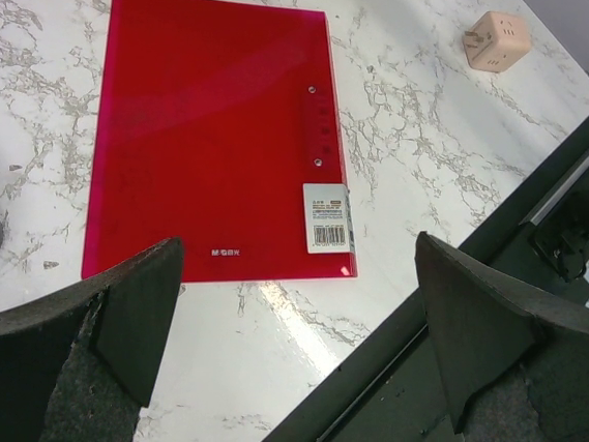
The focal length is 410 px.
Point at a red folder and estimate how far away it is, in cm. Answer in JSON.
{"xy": [218, 123], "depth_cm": 40.7}
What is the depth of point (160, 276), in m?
0.126
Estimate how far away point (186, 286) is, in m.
0.350
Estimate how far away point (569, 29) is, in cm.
68.3
